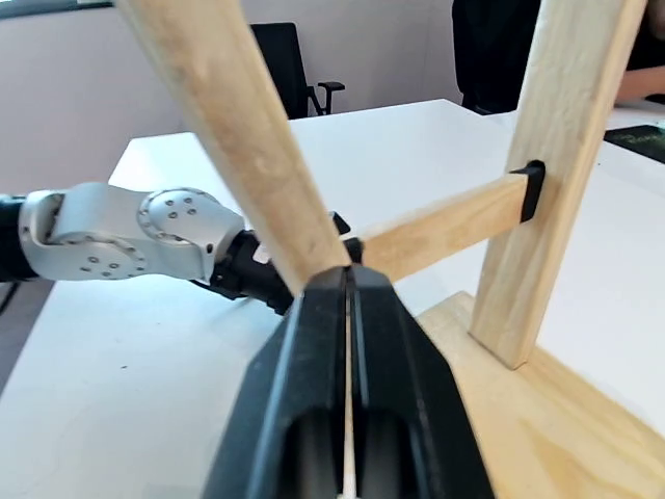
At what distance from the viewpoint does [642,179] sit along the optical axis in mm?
453

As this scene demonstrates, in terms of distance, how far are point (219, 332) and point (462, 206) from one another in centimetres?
21.4

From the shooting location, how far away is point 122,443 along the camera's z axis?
202mm

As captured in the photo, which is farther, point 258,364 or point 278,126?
point 278,126

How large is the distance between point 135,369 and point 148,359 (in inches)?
0.42

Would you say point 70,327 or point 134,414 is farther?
point 70,327

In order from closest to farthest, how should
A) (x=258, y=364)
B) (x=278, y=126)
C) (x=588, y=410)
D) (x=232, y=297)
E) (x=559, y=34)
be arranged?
(x=258, y=364) → (x=278, y=126) → (x=559, y=34) → (x=588, y=410) → (x=232, y=297)

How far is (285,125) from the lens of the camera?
93 mm

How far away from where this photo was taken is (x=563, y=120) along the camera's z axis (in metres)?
0.143

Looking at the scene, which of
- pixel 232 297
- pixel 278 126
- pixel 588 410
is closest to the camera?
pixel 278 126

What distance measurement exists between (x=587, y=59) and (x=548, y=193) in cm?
6.0

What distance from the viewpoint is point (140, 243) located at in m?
0.216

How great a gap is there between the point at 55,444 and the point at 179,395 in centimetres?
7.8

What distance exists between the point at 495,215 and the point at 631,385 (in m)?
0.175

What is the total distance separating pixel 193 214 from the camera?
0.226 metres

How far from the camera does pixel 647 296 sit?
278mm

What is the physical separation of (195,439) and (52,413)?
0.357 feet

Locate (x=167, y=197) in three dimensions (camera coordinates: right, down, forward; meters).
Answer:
(-0.122, -0.049, 0.228)

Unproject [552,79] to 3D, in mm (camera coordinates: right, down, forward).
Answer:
(96, -82, 140)

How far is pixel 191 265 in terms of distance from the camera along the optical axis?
227 mm

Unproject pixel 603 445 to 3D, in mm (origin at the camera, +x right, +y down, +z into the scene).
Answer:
(161, 109, 188)

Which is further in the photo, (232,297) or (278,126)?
(232,297)

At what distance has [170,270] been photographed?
23.1 cm
